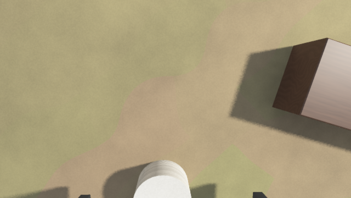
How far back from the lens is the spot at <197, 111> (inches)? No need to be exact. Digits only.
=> 5
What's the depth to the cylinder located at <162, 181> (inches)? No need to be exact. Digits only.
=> 4
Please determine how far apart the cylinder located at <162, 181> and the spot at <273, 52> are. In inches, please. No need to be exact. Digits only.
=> 4
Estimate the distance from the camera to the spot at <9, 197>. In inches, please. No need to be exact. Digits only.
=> 5
